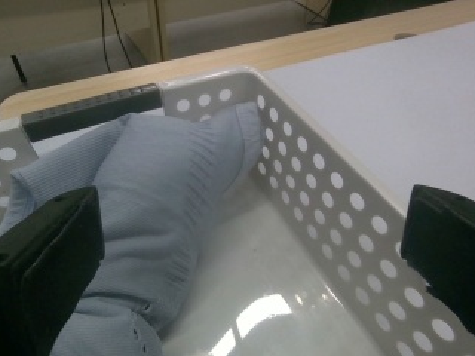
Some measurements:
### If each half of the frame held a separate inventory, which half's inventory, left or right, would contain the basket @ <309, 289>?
right

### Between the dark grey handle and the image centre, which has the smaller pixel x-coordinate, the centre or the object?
the object

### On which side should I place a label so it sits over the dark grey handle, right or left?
left

